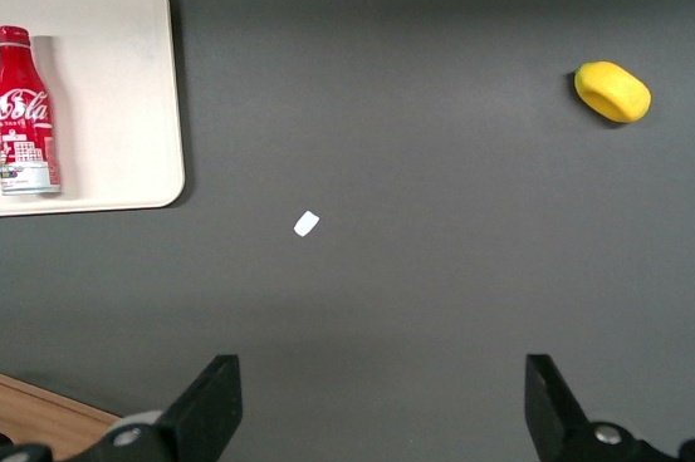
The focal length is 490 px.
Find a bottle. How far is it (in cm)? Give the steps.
Pixel: (25, 109)
Opposite edges: (30, 39), (30, 193)
Apparent size = 193 - 39 = 154 px
Physical size ≈ 17.6 cm
Depth = focal length * physical size / apparent size = 490 * 17.6 / 154 = 56.0 cm
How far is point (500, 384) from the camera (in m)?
0.579
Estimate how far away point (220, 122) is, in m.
0.568
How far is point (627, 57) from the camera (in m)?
0.554
